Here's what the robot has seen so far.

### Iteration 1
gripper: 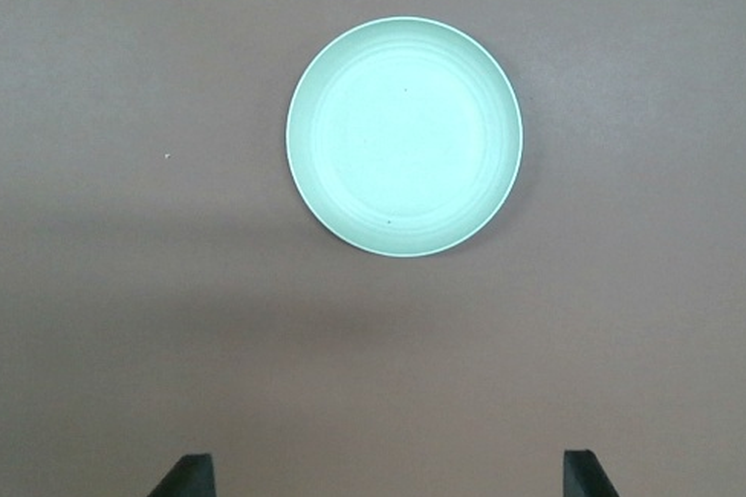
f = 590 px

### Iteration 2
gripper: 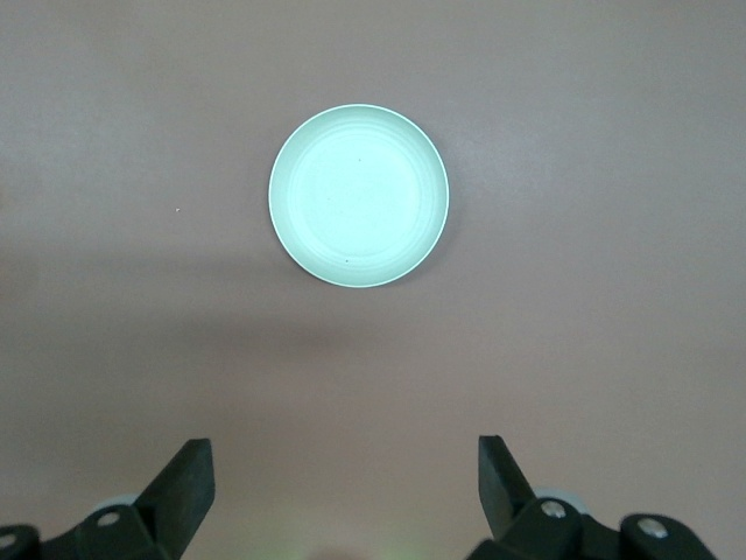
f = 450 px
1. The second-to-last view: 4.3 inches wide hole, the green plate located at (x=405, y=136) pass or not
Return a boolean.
False
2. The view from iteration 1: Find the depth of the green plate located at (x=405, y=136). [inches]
Around 22.7 inches.
